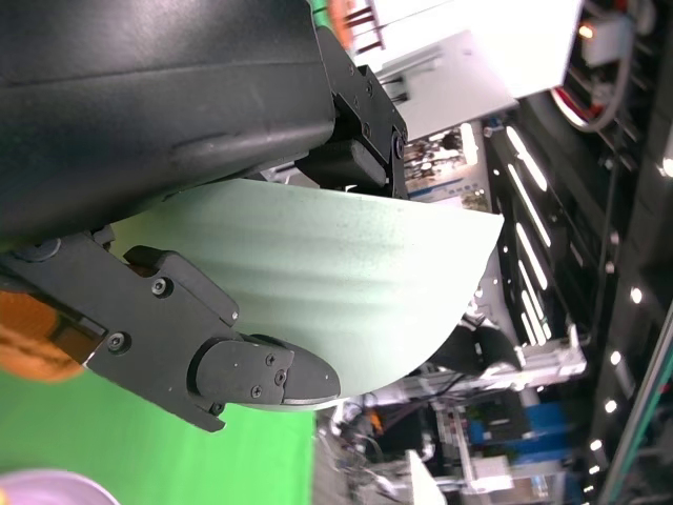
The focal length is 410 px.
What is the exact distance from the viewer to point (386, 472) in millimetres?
2858

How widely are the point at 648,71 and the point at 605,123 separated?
67.2 centimetres

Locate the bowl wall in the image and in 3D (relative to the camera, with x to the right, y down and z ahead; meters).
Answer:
(347, 274), at (0.001, 0.006, 0.118)

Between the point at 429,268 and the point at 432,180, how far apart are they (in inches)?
238.59

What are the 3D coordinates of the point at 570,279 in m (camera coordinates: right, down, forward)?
(2.955, 0.343, 5.328)

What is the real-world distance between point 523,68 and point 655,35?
7.072 ft

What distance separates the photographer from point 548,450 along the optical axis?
18.089 ft

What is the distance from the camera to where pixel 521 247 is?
218.25 inches

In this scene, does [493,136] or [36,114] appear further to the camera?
[493,136]

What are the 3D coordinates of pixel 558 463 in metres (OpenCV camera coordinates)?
(2.881, 2.814, 5.445)

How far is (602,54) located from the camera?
3549 millimetres

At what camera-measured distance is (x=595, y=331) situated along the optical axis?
519.0 centimetres

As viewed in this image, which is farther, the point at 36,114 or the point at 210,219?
the point at 210,219

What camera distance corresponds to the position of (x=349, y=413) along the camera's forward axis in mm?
2445

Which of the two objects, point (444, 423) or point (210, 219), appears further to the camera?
point (444, 423)

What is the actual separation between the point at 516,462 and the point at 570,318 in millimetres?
2130

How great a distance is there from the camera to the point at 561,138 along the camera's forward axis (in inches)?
183.62

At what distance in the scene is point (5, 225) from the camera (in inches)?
2.08
